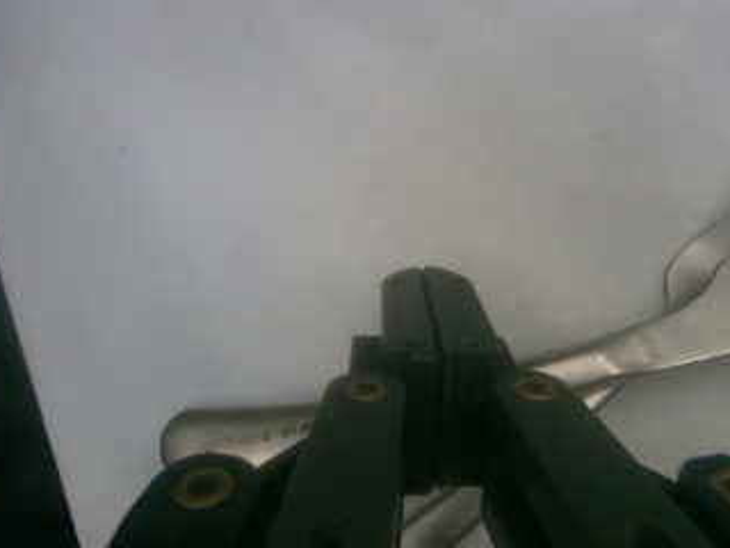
The surface at (1, 92) sits 16.6 centimeters from the camera.
The surface at (671, 181) lies at roughly 12.7 centimeters from the camera.
By my estimate, the surface at (603, 300) is 12.1 centimeters from the camera.
